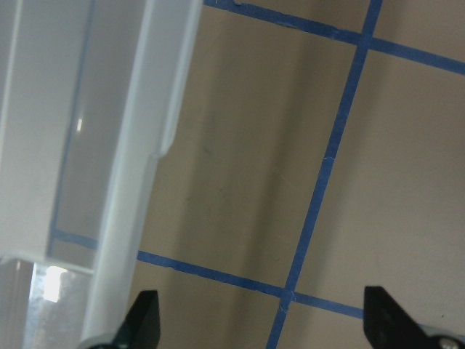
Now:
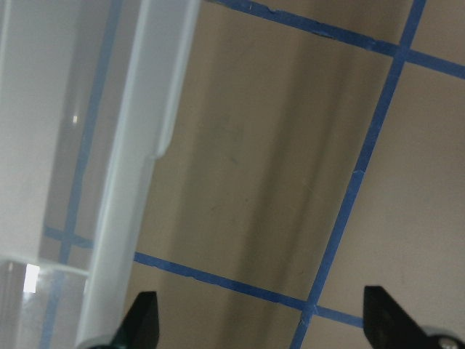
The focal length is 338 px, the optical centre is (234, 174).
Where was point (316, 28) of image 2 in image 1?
[281, 20]
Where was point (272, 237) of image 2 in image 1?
[247, 225]
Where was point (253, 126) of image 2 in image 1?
[224, 116]
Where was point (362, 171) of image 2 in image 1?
[332, 158]
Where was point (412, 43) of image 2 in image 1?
[374, 32]
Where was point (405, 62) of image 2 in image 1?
[368, 50]
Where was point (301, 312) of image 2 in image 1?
[279, 299]
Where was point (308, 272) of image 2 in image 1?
[284, 259]
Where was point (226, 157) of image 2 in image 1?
[199, 148]
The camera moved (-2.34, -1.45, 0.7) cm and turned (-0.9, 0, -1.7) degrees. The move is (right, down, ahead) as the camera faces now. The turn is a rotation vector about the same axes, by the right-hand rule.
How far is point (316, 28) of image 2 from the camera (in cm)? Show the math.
Same point in image 1: (281, 20)
Lens distortion: small
Corrected for the turn = (281, 20) rotated by (0.9, 0, 1.7) degrees = (286, 15)
Shift in x = 286 - 316 = -30 px
Pixels from centre = 286 - 234 = 52 px
Depth = (focal length · move right - pixels from centre · move ahead) / shift = (338 · (-2.34) - 52 · 0.7) / (-30) = (-790.92 - 36.4) / (-30) = -827.32 / (-30) = 27.6 cm
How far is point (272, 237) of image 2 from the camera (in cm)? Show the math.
Same point in image 1: (247, 225)
Lens distortion: small
Corrected for the turn = (247, 225) rotated by (0.9, 0, 1.7) degrees = (246, 220)
Shift in x = 246 - 272 = -26 px
Pixels from centre = 246 - 234 = 12 px
Depth = (focal length · move right - pixels from centre · move ahead) / shift = (338 · (-2.34) - 12 · 0.7) / (-26) = (-790.92 - 8.4) / (-26) = -799.32 / (-26) = 30.7 cm
